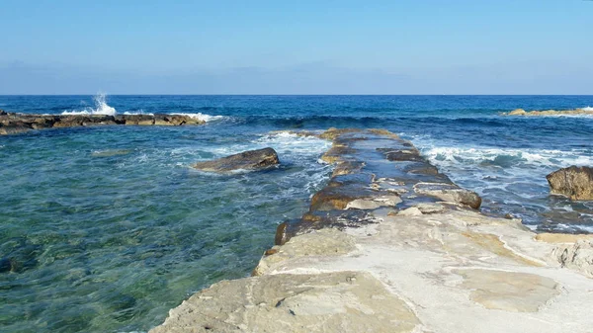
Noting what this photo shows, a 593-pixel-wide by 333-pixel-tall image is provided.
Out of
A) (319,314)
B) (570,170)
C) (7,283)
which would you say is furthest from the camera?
(570,170)

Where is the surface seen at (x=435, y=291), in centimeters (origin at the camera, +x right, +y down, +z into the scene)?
(126, 114, 396)

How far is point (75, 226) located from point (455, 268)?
687cm

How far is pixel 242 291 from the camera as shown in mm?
4016

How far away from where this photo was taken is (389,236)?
5.72 metres

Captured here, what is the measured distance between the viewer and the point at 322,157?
1509cm

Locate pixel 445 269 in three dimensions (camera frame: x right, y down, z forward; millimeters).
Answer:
(1553, 1073, 4535)

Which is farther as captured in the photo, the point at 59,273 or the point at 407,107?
the point at 407,107

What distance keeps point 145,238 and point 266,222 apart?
7.42 ft

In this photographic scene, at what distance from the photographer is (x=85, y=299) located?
542 cm

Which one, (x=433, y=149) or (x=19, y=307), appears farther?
(x=433, y=149)

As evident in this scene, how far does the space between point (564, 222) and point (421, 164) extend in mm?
3835

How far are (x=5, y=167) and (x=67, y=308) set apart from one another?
11555 millimetres

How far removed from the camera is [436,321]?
3424 millimetres

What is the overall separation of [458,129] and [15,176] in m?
25.5

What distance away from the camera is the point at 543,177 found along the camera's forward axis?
13.2 m

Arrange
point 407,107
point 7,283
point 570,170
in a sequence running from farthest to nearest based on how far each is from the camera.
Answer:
1. point 407,107
2. point 570,170
3. point 7,283

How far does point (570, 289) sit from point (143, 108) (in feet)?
192

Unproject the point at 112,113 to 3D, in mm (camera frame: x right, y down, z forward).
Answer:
(-18123, -5248, 42719)

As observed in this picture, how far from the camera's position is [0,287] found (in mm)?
5793

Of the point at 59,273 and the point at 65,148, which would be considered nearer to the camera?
the point at 59,273

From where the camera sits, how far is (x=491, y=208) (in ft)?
31.5

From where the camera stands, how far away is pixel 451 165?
15.3 m
